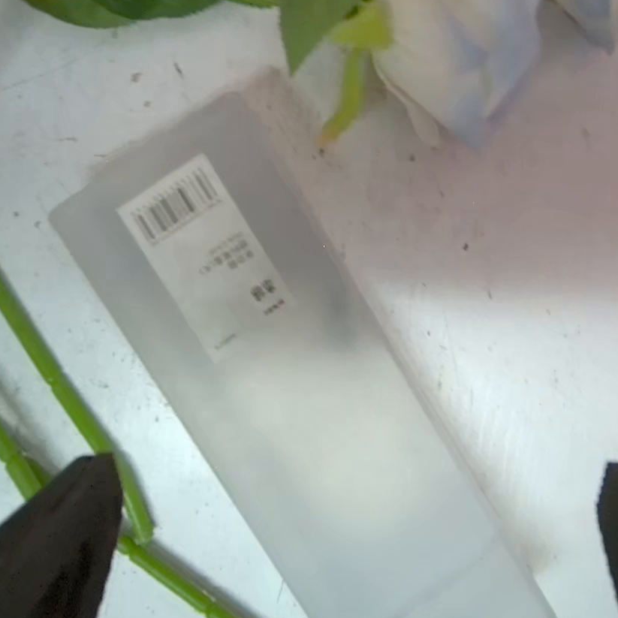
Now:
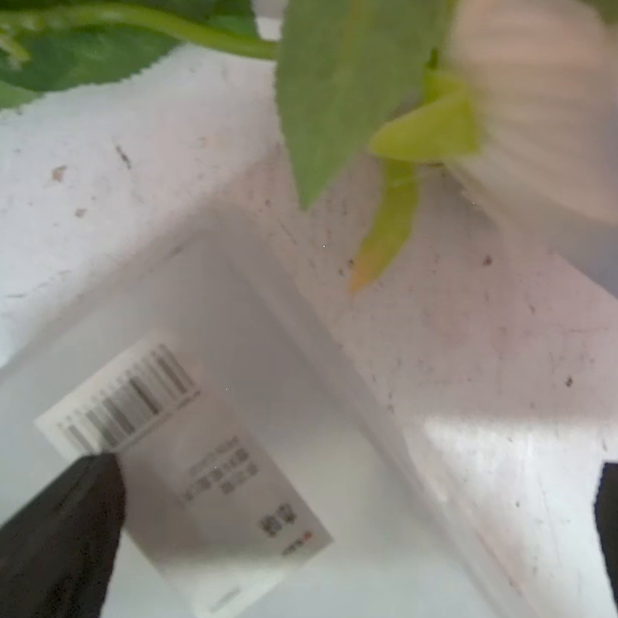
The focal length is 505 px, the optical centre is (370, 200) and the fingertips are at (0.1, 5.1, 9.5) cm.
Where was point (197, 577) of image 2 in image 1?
[208, 323]
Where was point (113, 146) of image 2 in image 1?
[172, 63]
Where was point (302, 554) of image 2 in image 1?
[277, 314]
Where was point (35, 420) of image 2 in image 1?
[117, 209]
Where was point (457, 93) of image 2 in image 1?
[376, 11]
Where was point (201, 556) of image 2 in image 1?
[212, 309]
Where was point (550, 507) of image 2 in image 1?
[451, 337]
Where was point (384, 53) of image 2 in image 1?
out of view
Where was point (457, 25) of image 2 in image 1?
out of view
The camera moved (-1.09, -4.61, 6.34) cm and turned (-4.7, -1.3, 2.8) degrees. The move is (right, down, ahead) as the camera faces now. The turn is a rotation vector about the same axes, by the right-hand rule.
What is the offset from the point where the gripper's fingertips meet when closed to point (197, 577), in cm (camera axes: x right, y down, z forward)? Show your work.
In image 1: (208, 323)
Lens distortion: small
With the camera's turn undone = (208, 323) rotated by (4.7, 1.3, -2.8) degrees = (228, 286)
Disparity in y = 286 - 577 = -291 px
Pixels from centre = 286 - 200 = 86 px
Depth = (focal length × move down - pixels from centre × move ahead) / disparity = (505 × (-4.61) - 86 × 6.34) / (-291) = (-2328.05 - 545.24) / (-291) = -2873.29 / (-291) = 9.9 cm
Right of the camera ≈ -3.4 cm
Down from the camera ≈ 6.9 cm
Offset = (right, down, depth) - fingertips = (-3.4, 6.9, 9.9) - (0.1, 5.1, 9.5) = (-3.5, 1.8, 0.4) cm
If I closed now, would that point be between the fingertips? no
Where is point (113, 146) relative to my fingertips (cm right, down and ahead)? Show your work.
In image 1: (172, 63)
Lens distortion: small, but non-square pixels can throw off triangulation
Depth by eye ≈ 11.5 cm
Right of the camera = (x - centre x) × depth / focal length = (113 - 370) × 11.5 / 505 = -5.9 cm
Down from the camera = (y - centre y) × depth / focal length = (146 - 200) × 11.5 / 505 = -1.2 cm
Offset = (right, down, depth) - fingertips = (-5.9, -1.2, 11.5) - (0.1, 5.1, 9.5) = (-6.0, -6.3, 2.0) cm
If I closed now, would that point be between the fingertips? no
